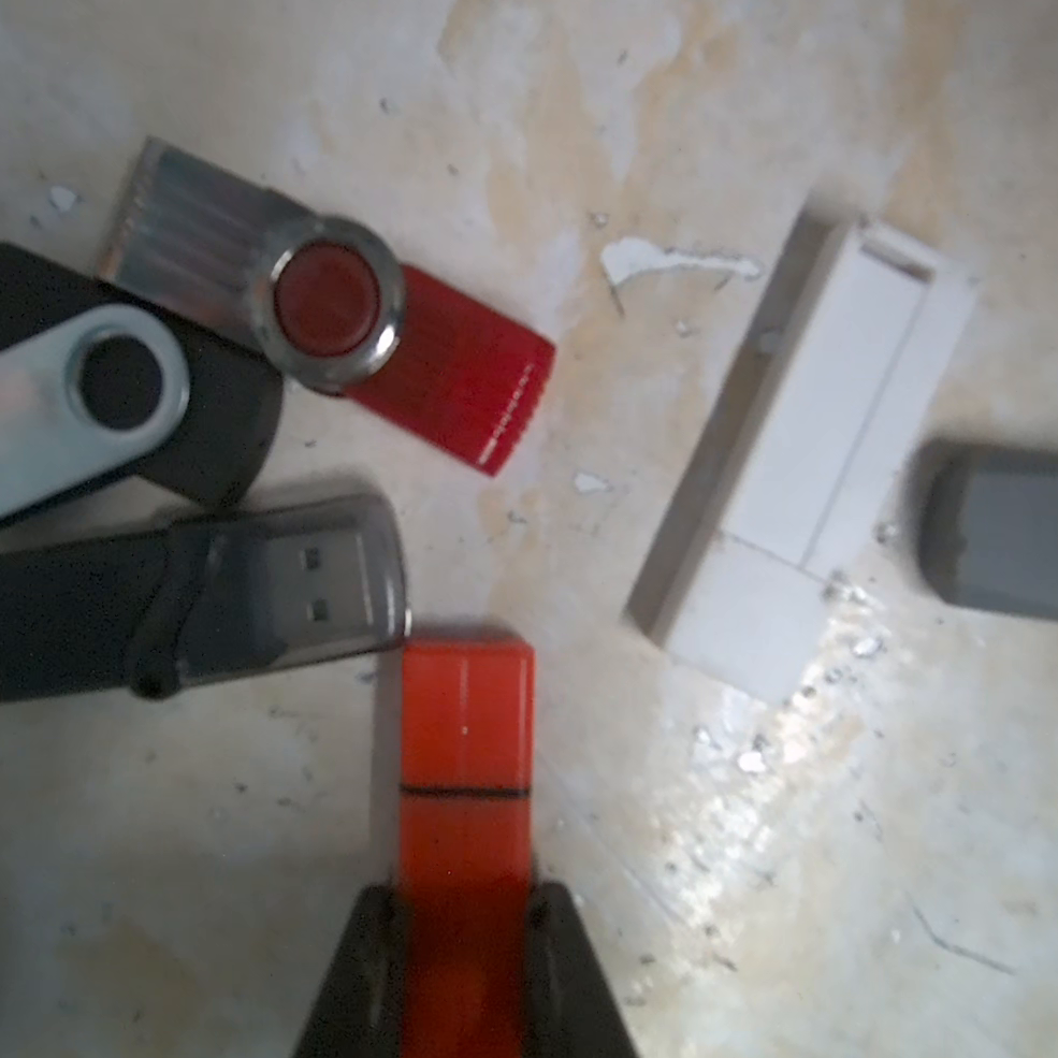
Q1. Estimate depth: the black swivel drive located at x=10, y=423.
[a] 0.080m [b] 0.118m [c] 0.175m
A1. [a]

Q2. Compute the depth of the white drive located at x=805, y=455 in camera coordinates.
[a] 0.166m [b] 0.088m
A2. [b]

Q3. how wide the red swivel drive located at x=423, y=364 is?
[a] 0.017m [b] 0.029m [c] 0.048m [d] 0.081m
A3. [a]

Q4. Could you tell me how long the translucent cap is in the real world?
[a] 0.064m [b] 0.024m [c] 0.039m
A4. [b]

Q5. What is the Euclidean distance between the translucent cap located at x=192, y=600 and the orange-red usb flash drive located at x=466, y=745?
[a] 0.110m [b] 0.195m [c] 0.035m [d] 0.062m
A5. [c]

